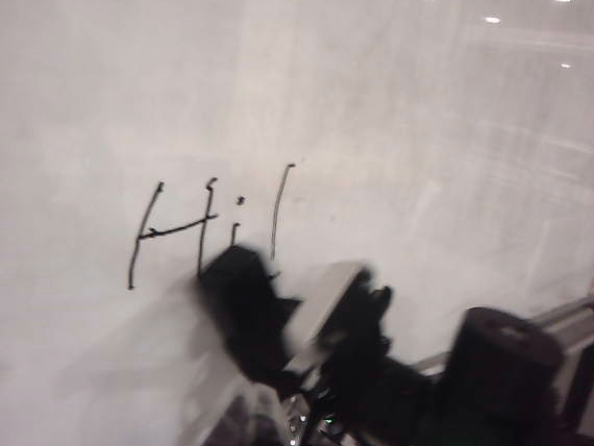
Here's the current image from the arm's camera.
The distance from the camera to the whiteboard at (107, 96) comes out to 28.8 cm.
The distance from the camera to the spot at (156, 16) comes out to 28.8 cm.
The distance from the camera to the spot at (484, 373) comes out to 30.2 cm.
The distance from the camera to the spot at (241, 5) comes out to 31.7 cm.
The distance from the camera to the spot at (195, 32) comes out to 30.5 cm.
